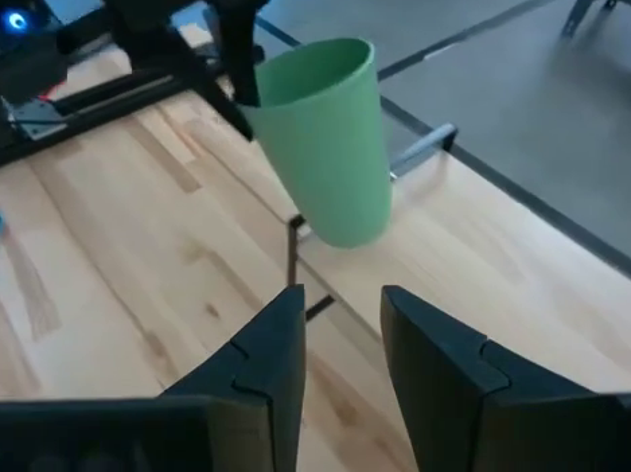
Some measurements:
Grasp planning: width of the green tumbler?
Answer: Approx. 0.073 m.
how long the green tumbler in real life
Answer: Approx. 0.135 m.
